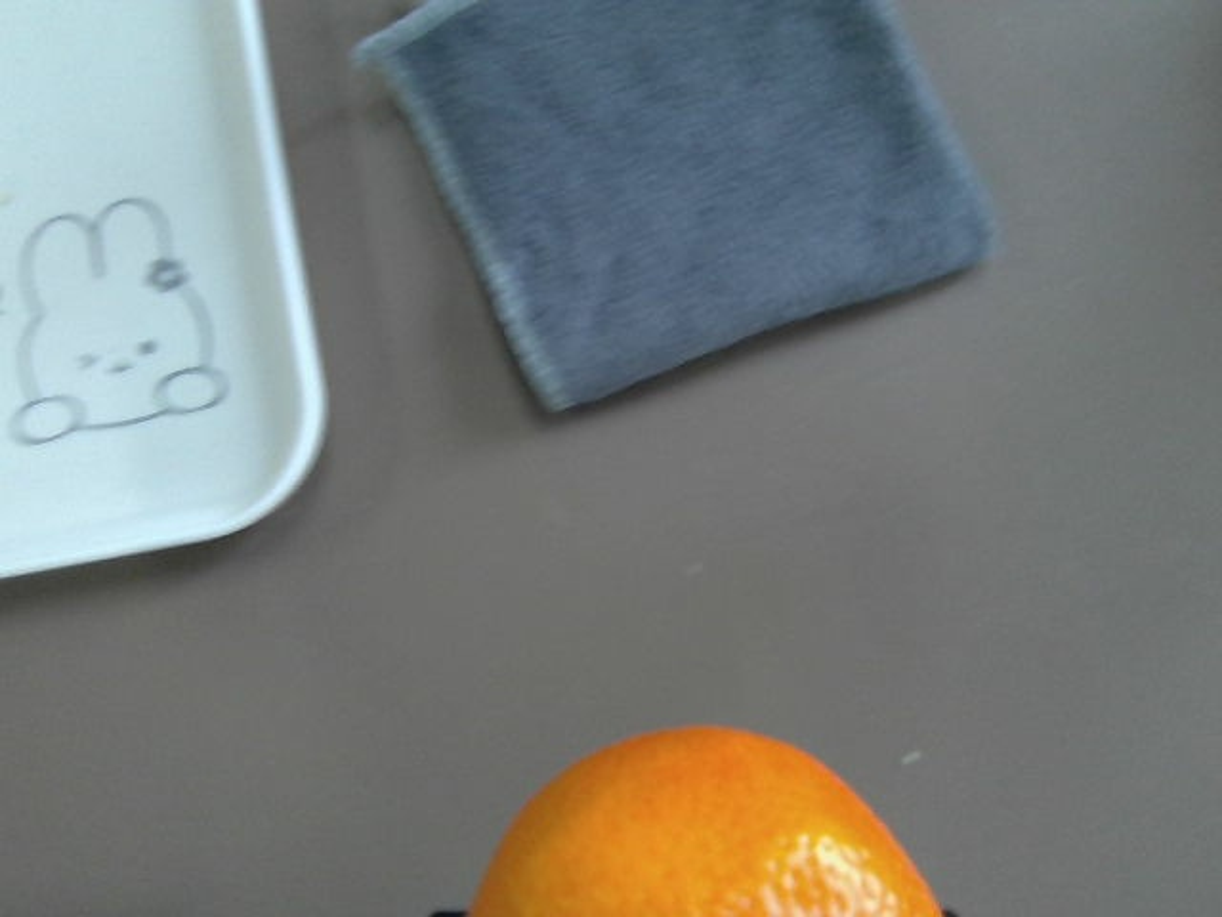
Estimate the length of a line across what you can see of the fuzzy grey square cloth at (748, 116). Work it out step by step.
Real size ~ 12.1 cm
Endpoints: (459, 219), (910, 59)
Size in the image = sqrt((910 - 459)**2 + (219 - 59)**2) = 479 px
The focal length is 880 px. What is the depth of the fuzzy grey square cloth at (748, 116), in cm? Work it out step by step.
Depth = focal length * real size / size in the image = 880 * 12.1 / 479 = 22.2 cm
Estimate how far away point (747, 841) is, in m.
0.131
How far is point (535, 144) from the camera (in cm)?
22.5
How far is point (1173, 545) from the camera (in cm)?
21.3
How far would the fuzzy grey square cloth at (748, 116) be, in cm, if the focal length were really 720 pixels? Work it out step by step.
Depth = focal length * real size / size in the image = 720 * 12.1 / 479 = 18.2 cm
